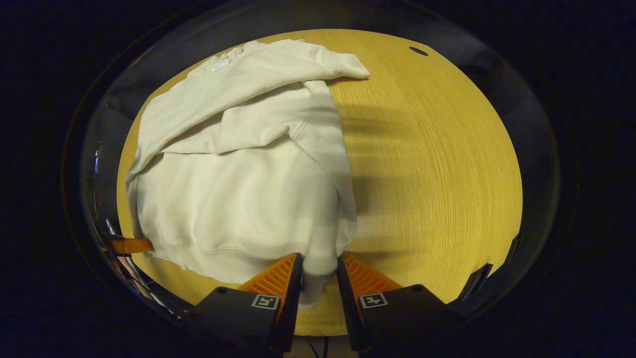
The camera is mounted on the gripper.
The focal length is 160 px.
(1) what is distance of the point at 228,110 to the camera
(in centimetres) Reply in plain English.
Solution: The depth of the point at 228,110 is 13.6 centimetres.
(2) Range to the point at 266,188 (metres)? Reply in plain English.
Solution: The estimated depth of the point at 266,188 from the camera is 0.134 metres.
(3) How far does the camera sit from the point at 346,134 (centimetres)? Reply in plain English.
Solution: The point at 346,134 lies at roughly 15.4 centimetres from the camera.
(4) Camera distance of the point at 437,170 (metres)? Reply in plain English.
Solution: The distance between the lens and the point at 437,170 is 0.142 metres.
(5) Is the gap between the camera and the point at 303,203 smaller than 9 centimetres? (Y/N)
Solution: N
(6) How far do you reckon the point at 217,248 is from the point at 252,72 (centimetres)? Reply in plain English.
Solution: The point at 252,72 lies at a distance from the point at 217,248 of about 23.4 centimetres.
